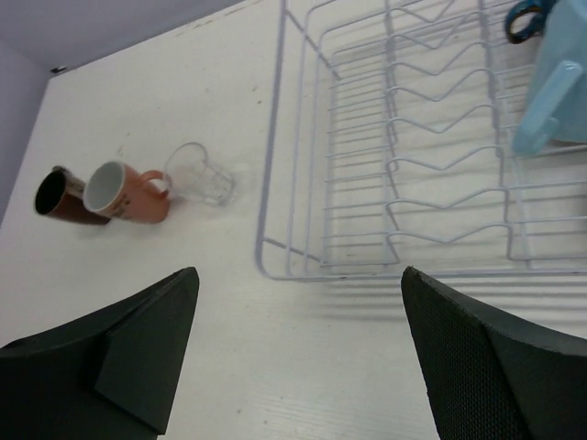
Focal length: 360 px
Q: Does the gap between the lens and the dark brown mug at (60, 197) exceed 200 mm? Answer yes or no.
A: Yes
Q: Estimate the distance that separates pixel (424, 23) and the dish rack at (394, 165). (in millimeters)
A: Approx. 179 mm
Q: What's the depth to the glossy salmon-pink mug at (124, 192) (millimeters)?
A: Approx. 418 mm
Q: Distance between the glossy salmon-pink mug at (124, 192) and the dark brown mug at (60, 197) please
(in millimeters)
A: Approx. 148 mm
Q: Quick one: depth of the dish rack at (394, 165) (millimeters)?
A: Approx. 370 mm
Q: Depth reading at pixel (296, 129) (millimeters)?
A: Approx. 432 mm
